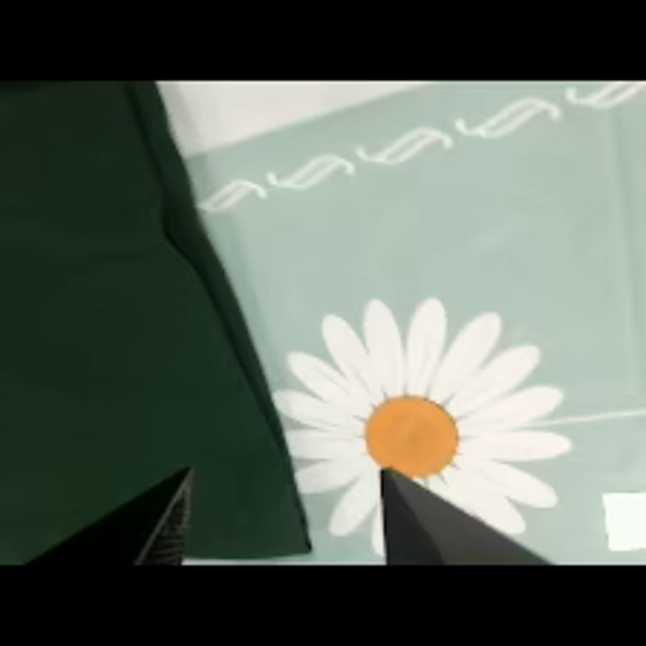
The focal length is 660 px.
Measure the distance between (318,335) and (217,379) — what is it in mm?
50

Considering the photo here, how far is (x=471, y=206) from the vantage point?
0.242 metres

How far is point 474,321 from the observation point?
25.7cm

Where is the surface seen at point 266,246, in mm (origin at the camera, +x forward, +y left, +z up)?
(267, 5, 46)

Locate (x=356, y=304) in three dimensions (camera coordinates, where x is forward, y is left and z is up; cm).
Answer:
(26.5, -3.1, 2.2)

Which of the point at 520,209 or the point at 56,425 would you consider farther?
the point at 56,425

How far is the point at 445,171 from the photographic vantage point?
0.789 feet

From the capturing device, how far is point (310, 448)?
11.60 inches

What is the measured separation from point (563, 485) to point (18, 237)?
10.09 inches

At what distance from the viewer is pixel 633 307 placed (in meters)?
0.241

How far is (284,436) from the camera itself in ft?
0.970

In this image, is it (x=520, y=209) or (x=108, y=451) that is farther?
(x=108, y=451)

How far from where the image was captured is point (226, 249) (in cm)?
27.1

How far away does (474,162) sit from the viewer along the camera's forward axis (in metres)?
0.237

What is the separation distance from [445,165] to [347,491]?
0.146m

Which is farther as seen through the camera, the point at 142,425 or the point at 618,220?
the point at 142,425

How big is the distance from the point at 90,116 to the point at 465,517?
0.693 feet

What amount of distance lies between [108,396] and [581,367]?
0.672ft

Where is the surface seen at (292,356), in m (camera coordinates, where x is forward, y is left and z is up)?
(0.280, -0.005, 0.001)

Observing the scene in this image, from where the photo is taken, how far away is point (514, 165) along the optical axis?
234 mm

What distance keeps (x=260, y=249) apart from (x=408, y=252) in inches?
2.31
